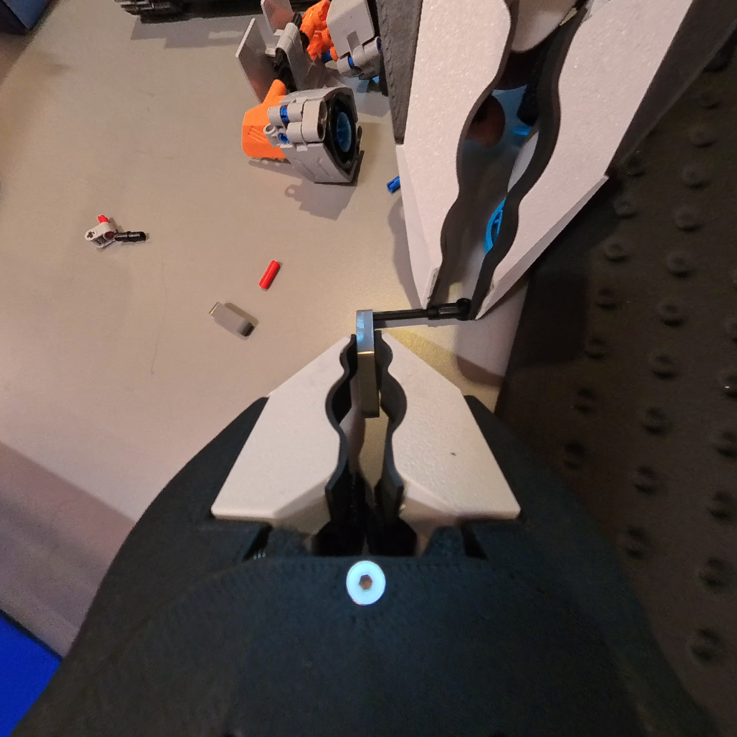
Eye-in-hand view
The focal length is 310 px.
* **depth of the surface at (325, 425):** 0.084 metres
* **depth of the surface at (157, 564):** 0.055 metres
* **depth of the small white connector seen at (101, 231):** 0.180 metres
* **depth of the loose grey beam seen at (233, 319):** 0.158 metres
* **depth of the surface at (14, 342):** 0.178 metres
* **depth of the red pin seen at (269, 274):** 0.165 metres
